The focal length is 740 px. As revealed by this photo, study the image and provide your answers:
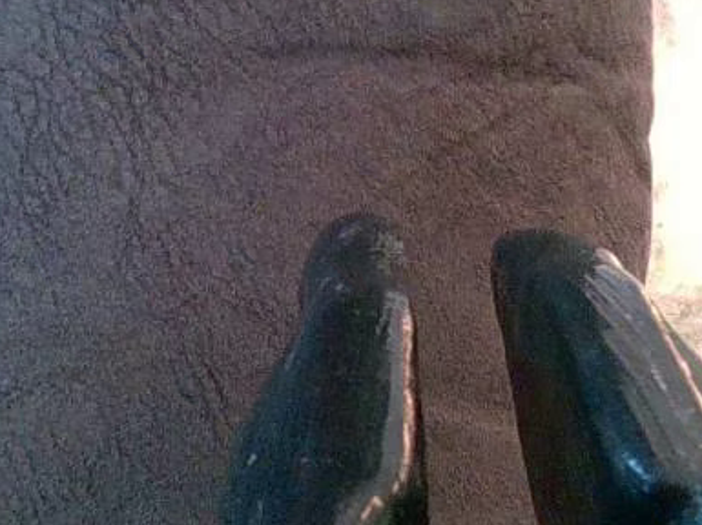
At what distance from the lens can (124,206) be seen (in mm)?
136

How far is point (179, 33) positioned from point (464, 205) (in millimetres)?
65

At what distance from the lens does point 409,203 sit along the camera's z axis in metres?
0.139

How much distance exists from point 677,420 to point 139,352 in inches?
3.73

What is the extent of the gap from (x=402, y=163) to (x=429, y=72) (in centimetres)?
2.0

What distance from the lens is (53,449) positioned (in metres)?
0.128

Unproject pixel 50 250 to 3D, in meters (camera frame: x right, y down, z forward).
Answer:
(-0.055, -0.002, 0.137)

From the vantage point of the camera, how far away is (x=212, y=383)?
12.7 cm

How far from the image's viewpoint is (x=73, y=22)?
0.488 ft

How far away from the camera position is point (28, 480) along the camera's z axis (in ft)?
0.417

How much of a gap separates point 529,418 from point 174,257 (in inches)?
3.04

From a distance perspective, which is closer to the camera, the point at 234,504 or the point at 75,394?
the point at 234,504

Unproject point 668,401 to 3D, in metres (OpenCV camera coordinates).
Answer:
(0.026, 0.011, 0.061)

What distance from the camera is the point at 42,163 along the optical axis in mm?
141

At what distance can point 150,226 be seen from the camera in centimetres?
13.5

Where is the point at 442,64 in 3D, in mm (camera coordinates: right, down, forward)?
(18, -40, 146)

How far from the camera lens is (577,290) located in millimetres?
73

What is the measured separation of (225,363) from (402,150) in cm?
5.2

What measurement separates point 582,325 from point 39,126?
115 millimetres

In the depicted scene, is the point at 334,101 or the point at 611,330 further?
the point at 334,101

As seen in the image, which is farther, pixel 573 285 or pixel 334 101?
pixel 334 101
